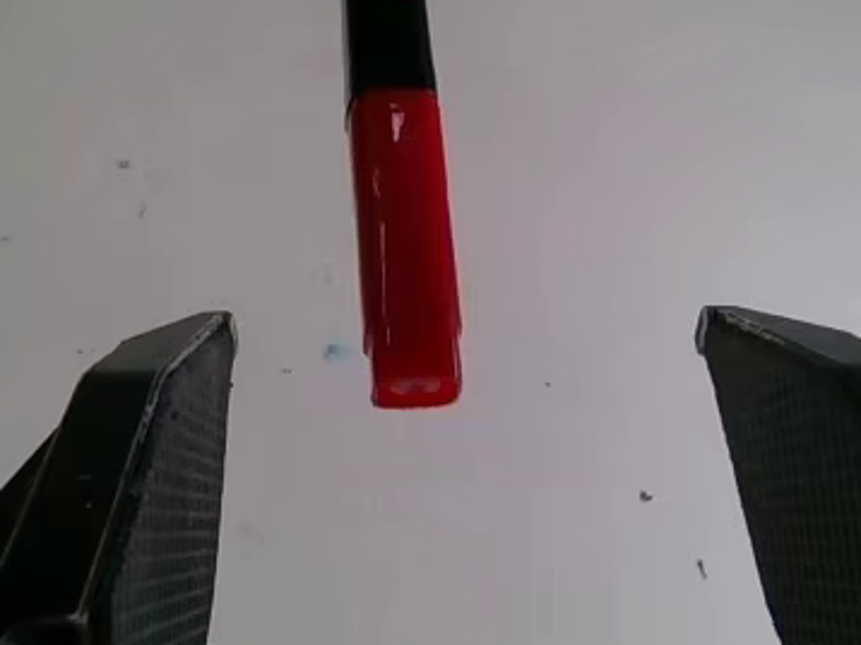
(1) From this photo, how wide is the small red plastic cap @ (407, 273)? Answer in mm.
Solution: 10
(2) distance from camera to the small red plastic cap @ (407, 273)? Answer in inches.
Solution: 4.0
